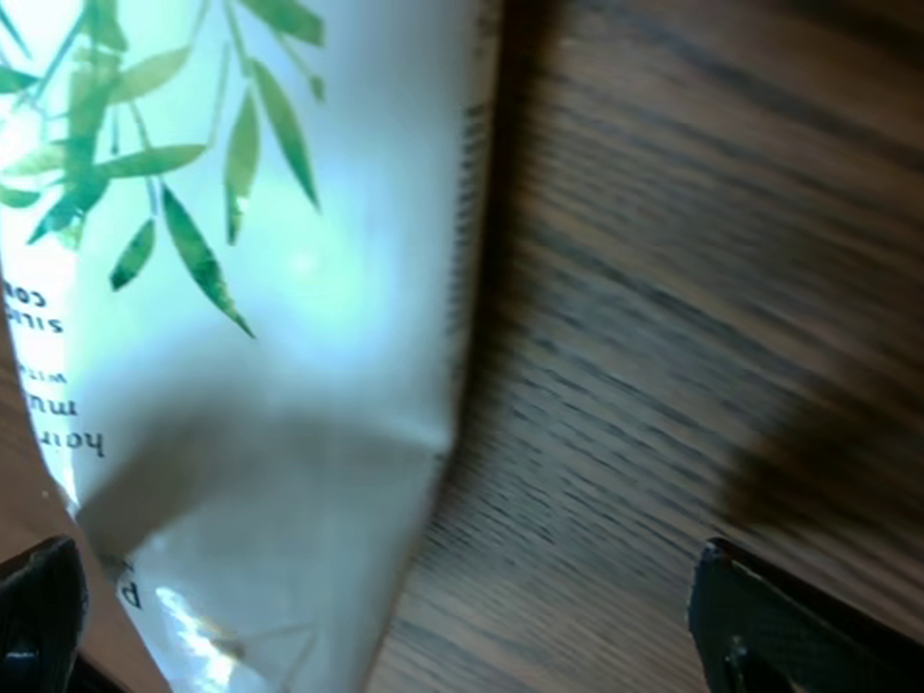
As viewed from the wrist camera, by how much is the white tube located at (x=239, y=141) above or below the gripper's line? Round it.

up by 6cm

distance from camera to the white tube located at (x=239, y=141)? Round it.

7cm

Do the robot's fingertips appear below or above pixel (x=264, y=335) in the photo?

below

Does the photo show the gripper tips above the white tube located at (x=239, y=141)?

no

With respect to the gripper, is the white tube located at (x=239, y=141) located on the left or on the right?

left

